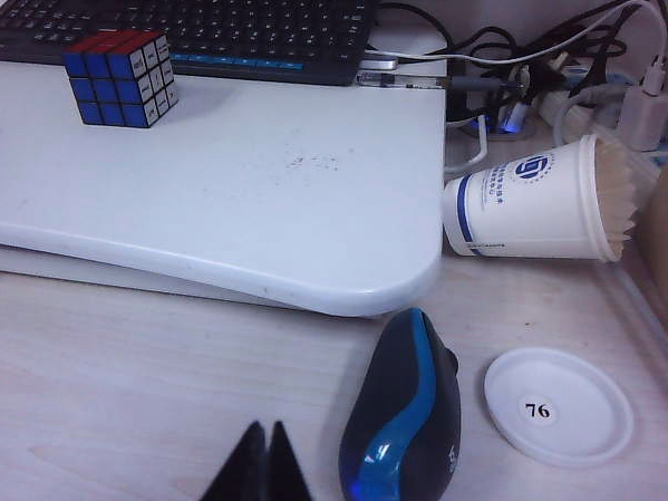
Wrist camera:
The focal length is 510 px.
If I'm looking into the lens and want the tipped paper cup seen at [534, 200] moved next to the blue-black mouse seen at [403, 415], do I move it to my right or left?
right
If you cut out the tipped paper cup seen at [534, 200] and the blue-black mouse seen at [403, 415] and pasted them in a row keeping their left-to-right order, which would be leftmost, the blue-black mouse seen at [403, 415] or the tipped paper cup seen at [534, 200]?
the blue-black mouse
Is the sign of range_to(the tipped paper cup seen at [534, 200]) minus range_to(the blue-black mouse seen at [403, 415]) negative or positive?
positive
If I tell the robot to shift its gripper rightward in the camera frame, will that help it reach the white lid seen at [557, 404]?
yes
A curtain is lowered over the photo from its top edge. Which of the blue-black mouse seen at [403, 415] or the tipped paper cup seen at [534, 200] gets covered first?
the tipped paper cup
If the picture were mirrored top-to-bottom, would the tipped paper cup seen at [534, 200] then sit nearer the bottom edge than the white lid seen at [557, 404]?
yes
